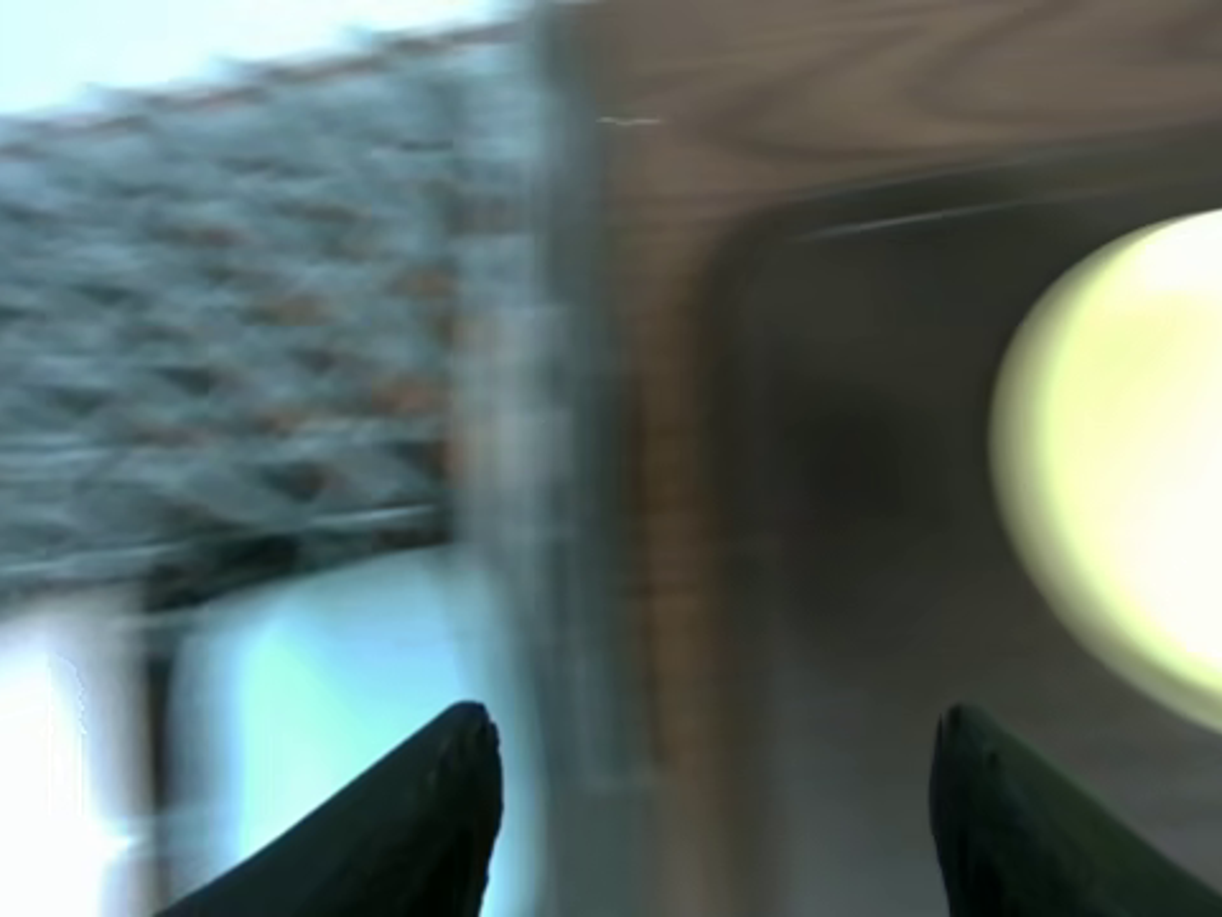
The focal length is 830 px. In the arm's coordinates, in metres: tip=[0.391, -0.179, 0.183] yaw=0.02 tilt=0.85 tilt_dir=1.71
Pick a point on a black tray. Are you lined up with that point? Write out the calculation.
Black tray: pixel (877, 289)
Going straight down, the gripper lands at: (770, 779)
Gap right in the picture: about 0.045 m
Gap up in the picture: about 0.177 m
Picture right, in the arm's axes = (cos(yaw), sin(yaw)) = (cos(0.02), sin(0.02)) = (1.000, 0.020)
Picture up, in the arm's axes = (-sin(yaw), cos(yaw)) = (-0.020, 1.000)
Move = gap right * picture right + gap up * picture up = 0.045 * (1.000, 0.020) + 0.177 * (-0.020, 1.000) = (0.041, 0.178) m
New position = tip + move = (0.391, -0.179) + (0.041, 0.178) = (0.432, -0.001) m
Distance to move = sqrt(0.041^2 + 0.178^2) = 0.183 m
Lined up (within 0.02 m)? 0.183 >= 0.02, so no
